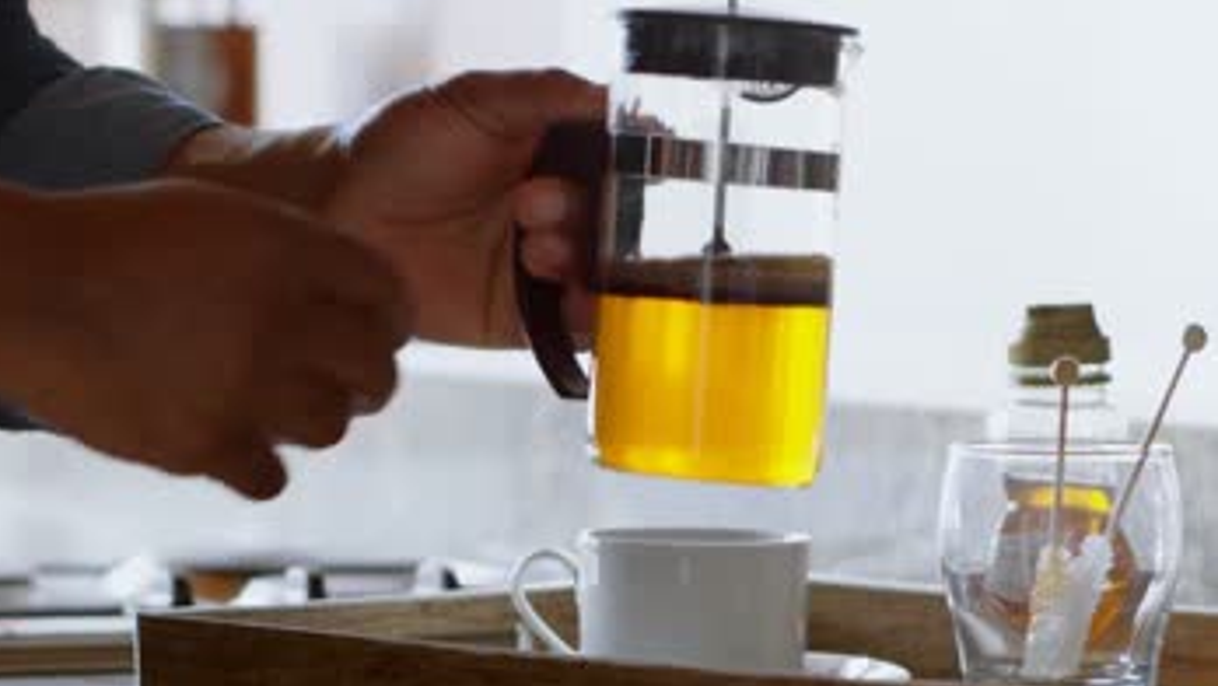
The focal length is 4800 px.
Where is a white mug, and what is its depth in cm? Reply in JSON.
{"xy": [684, 596], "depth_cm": 177.9}
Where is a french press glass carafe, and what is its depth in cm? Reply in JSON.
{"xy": [708, 246], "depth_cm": 167.4}
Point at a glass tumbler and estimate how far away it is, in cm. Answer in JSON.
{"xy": [1020, 533], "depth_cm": 179.9}
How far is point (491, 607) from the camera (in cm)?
192.8
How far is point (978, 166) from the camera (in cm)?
233.8
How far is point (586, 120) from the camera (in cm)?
171.6
